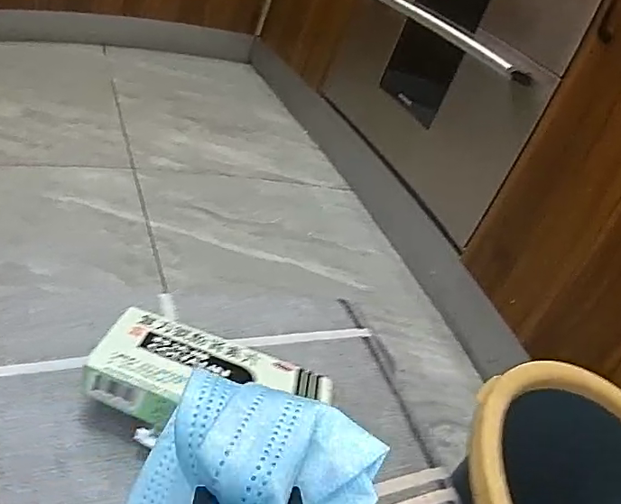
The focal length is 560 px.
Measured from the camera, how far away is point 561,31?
0.68m

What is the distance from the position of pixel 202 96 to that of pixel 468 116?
27.60 inches

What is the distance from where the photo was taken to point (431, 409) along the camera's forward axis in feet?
2.34

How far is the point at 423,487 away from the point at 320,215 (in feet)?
2.45

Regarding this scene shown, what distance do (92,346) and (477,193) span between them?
66.7 centimetres

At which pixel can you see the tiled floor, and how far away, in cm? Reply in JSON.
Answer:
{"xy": [164, 181], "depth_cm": 92.9}

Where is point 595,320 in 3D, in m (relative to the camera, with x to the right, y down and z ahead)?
(0.355, 0.067, 0.624)

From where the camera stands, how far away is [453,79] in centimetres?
88.1

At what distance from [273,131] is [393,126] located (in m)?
0.35

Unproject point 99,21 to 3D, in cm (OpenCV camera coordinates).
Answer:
(-55.2, -67.2, 138.3)

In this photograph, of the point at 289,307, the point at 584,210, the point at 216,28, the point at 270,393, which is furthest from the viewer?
the point at 216,28

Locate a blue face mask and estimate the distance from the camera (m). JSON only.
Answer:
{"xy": [255, 452], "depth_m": 0.110}

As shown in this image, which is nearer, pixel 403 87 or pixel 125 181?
pixel 125 181

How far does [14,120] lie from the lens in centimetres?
95.4

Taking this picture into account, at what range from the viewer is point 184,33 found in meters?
1.51

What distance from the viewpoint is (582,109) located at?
2.153 ft

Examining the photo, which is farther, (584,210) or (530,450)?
(584,210)

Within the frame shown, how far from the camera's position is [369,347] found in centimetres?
38.3

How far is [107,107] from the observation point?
110.7 centimetres
